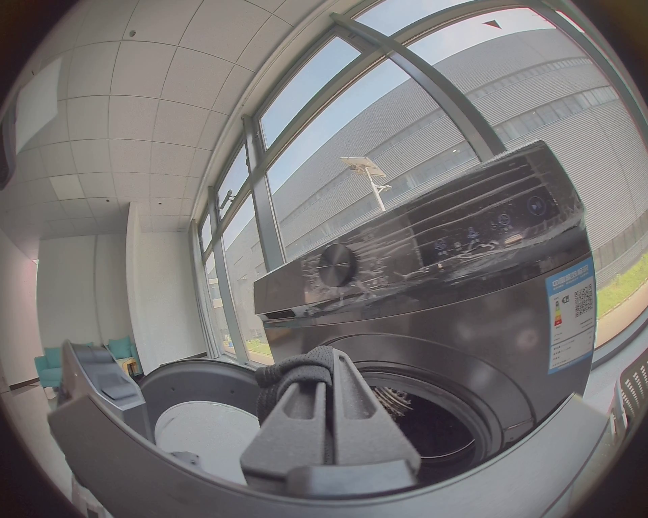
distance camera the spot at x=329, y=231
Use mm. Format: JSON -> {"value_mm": 1104}
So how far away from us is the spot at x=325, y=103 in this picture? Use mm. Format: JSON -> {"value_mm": 1043}
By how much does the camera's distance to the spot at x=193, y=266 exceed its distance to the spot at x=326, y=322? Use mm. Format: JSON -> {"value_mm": 2788}
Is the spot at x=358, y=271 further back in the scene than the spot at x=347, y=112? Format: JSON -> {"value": false}
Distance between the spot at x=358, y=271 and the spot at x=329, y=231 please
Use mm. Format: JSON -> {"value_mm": 901}
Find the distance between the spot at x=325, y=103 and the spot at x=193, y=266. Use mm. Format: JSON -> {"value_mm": 3605}
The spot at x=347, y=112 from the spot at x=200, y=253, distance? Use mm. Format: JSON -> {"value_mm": 3614}
